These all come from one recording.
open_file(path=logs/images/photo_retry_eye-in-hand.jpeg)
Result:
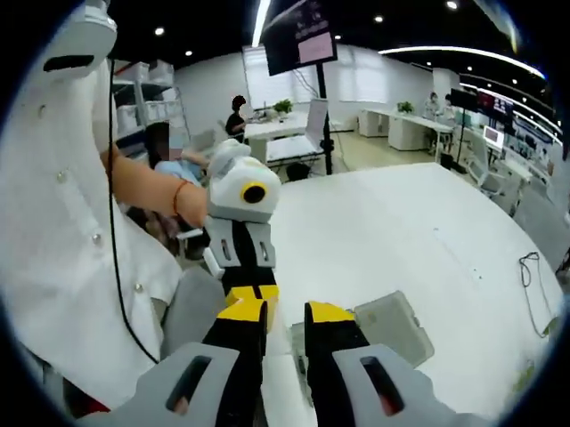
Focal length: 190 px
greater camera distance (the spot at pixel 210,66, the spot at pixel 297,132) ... the spot at pixel 210,66
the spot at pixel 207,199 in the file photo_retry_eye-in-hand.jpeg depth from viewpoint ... 0.20 m
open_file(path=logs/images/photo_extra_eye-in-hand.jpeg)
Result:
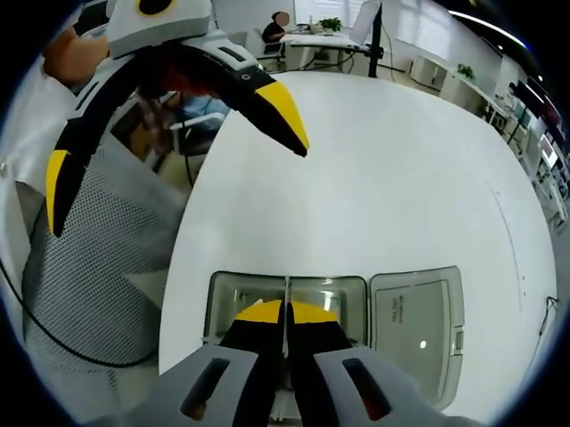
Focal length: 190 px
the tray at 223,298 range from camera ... 0.14 m
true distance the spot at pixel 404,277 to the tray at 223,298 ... 0.15 m
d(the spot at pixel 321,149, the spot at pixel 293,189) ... 0.09 m
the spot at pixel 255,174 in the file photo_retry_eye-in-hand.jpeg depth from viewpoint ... 0.18 m
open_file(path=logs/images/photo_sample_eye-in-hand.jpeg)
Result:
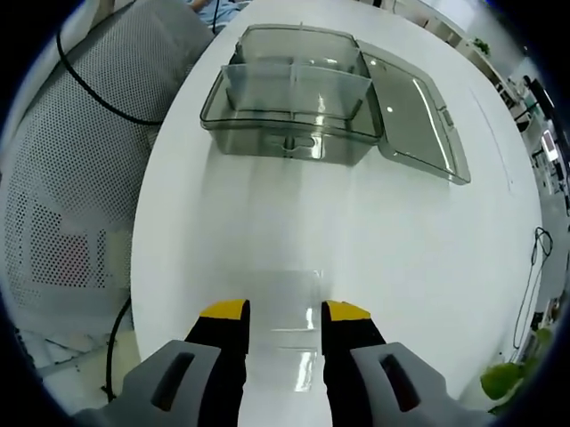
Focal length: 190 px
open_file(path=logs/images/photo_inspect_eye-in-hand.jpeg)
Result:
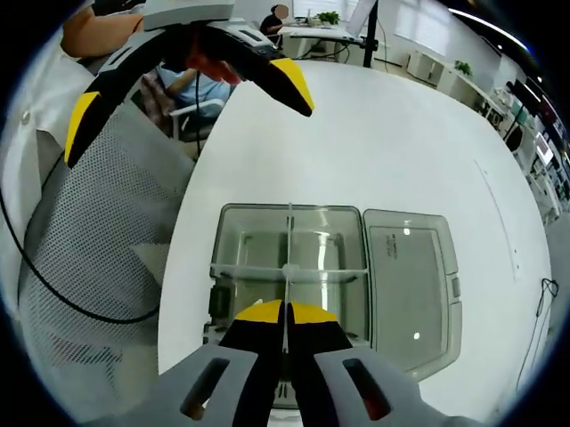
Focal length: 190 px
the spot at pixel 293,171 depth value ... 0.23 m
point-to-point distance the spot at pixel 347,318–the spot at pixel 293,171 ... 0.18 m
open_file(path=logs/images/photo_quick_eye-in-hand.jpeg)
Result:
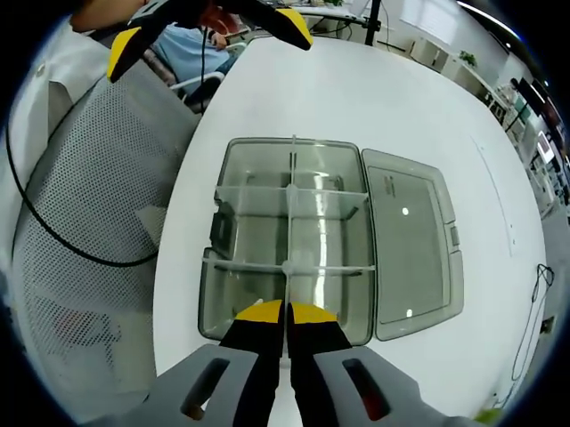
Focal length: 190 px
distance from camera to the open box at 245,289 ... 0.15 m
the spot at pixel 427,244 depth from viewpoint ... 0.14 m
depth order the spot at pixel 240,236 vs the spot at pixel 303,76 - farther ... the spot at pixel 303,76
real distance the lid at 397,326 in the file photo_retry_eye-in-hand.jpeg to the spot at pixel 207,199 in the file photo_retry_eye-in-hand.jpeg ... 0.37 m
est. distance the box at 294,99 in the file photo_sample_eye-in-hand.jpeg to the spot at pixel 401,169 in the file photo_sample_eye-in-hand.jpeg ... 0.11 m
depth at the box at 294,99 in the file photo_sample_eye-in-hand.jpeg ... 0.14 m
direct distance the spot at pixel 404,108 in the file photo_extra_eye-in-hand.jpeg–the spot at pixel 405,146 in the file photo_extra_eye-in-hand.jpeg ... 0.19 m
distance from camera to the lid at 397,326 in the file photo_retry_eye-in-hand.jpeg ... 0.26 m
